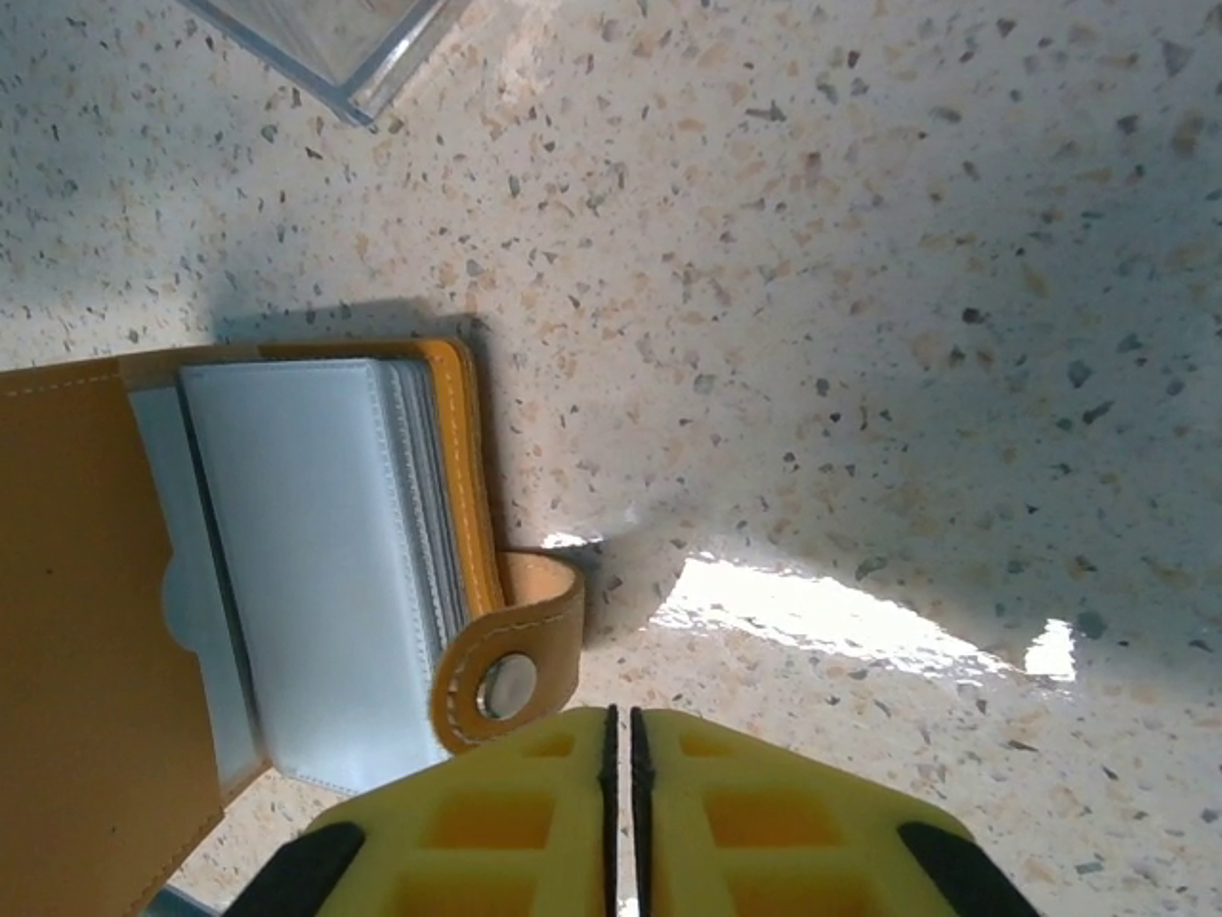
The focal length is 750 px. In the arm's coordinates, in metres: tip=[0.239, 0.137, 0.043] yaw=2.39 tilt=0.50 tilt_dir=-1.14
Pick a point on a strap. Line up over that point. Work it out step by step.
Strap: at (501, 660)
Going straight down, the gripper lands at: (724, 619)
Error right in the image ~ -0.023 m
Error up in the image ~ 0.004 m
Image right, in the arm's axes = (cos(yaw), sin(yaw)) = (cos(2.39), sin(2.39)) = (-0.731, 0.683)
Image up, in the arm's axes = (-sin(yaw), cos(yaw)) = (-0.683, -0.731)
Move = error right * image right + error up * image up = -0.023 * (-0.731, 0.683) + 0.004 * (-0.683, -0.731) = (0.014, -0.019) m
Target = tip + move = (0.239, 0.137) + (0.014, -0.019) = (0.253, 0.118) m
Distance to move = sqrt(0.014**2 + (-0.019)**2) = 0.024 m
Lined up before the move (within 0.02 m)? 0.024 >= 0.02, so no
